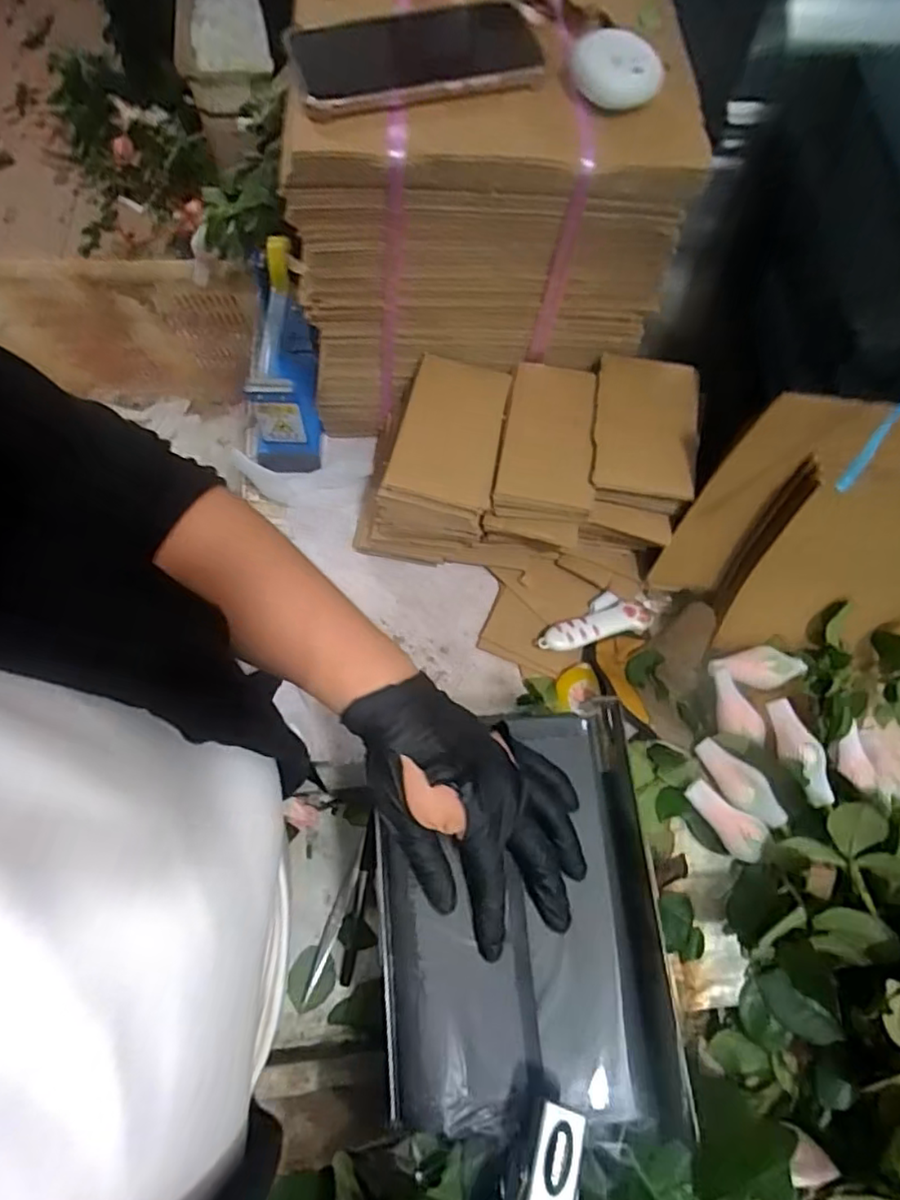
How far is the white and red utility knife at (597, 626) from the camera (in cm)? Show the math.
Edge pixels: (536, 641), (659, 610)
Actual size across the line of sight ≈ 11.8 cm
Size in the image = √((659 - 536)² + (641 - 610)²) = 127 px
Focal length ≈ 620 px
Depth = focal length · actual size / size in the image = 620 · 11.8 / 127 = 57.6 cm
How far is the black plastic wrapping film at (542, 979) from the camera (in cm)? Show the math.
Edge pixels: (603, 700), (603, 1139)
Actual size across the line of sight ≈ 25.4 cm
Size in the image = 1139 - 700 = 439 px
Depth = focal length · actual size / size in the image = 620 · 25.4 / 439 = 35.9 cm
